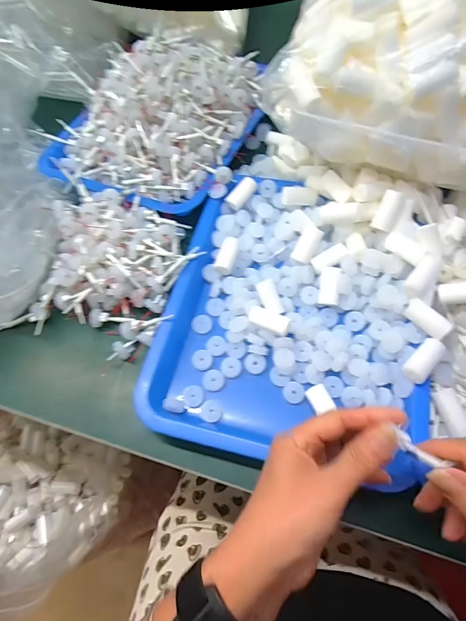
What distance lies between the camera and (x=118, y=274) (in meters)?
0.388

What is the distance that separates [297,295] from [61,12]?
0.631m

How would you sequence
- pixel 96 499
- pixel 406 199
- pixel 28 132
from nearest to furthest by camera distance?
pixel 406 199 → pixel 28 132 → pixel 96 499

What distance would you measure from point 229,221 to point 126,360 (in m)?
0.203

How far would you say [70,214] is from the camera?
0.429 m

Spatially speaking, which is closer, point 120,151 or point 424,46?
point 424,46

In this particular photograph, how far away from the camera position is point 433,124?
0.343 metres

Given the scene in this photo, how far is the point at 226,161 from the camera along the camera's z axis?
0.475m

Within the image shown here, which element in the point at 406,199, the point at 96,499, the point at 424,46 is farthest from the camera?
the point at 96,499

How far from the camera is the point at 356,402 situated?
0.347 meters

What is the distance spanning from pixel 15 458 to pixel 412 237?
73.3 cm

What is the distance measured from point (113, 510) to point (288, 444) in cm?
54.9

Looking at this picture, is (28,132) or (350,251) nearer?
(350,251)

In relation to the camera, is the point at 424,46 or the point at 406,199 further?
the point at 406,199

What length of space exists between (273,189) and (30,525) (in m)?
0.683

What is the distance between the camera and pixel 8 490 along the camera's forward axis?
648 millimetres

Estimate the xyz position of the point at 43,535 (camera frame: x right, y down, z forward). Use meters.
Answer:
(-0.312, 0.371, 0.601)

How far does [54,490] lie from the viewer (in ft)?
2.092

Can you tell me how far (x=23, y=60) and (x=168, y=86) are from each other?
0.901 feet

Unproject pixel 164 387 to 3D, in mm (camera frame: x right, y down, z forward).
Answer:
(-69, 78, 368)

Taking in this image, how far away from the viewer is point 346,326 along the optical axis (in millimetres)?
390

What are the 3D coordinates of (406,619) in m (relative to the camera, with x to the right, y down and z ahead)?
(0.188, 0.334, 0.396)

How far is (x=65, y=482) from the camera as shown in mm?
651
